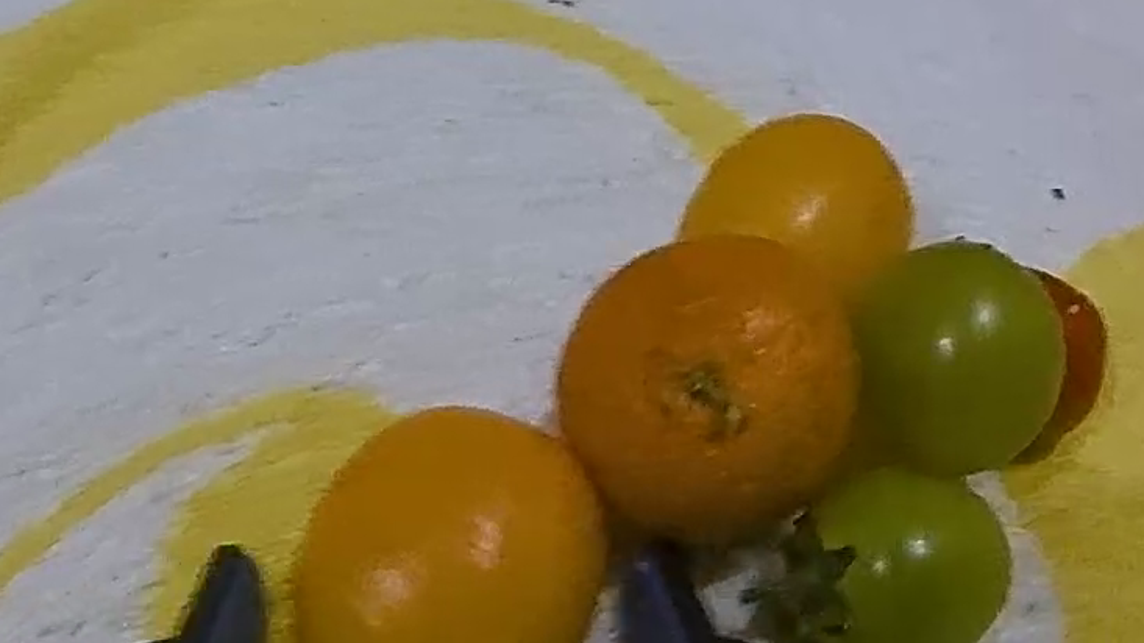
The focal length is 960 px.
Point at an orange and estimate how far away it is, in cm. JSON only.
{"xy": [451, 562], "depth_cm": 10.0}
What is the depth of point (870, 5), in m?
0.205
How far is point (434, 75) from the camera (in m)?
0.196
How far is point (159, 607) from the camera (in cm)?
12.9
